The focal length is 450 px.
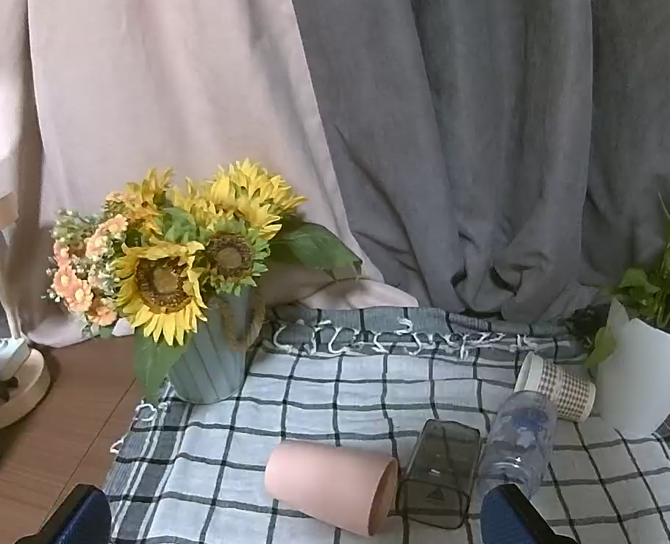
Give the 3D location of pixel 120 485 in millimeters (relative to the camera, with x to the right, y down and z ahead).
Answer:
(-219, 211, 385)

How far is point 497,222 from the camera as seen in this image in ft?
1.85

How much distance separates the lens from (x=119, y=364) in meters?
0.59

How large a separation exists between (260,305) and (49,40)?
1.489 ft

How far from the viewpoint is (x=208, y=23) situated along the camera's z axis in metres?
0.46

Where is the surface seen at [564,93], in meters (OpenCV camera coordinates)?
(0.250, -0.205, 0.424)

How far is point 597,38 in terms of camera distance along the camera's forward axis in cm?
46.6

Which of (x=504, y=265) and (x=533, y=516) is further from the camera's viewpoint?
(x=504, y=265)

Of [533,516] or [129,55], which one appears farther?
[129,55]

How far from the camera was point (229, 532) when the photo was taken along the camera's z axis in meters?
0.34

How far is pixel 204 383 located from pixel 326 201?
27.5cm

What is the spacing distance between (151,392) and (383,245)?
386 millimetres

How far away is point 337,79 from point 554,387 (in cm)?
43.9

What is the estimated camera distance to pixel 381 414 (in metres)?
0.49

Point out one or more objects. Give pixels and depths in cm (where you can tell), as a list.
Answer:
- pink cup (334, 482): 33.4 cm
- smoky clear cup (437, 474)
- white plant pot (650, 375): 40.6 cm
- sunflower vase (208, 361): 47.7 cm
- checked paper cup (554, 387): 46.0 cm

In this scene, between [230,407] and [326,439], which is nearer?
[326,439]

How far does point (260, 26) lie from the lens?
483 millimetres

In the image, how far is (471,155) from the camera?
514 millimetres
